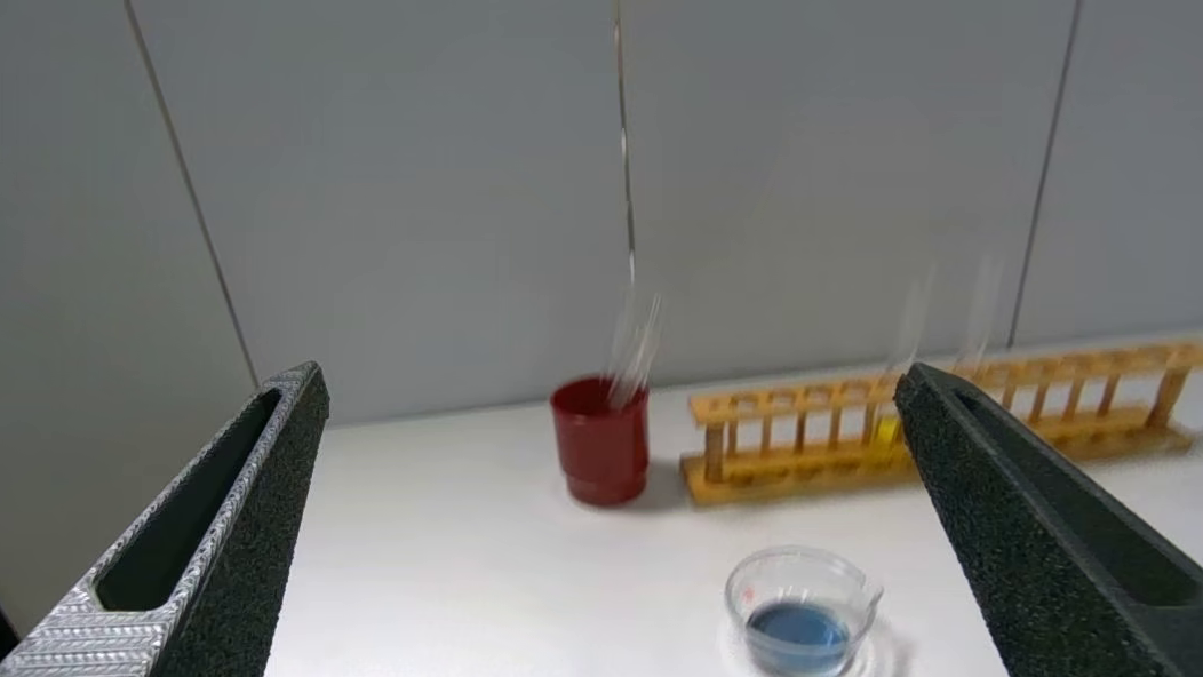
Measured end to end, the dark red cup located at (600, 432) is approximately 0.109 m.
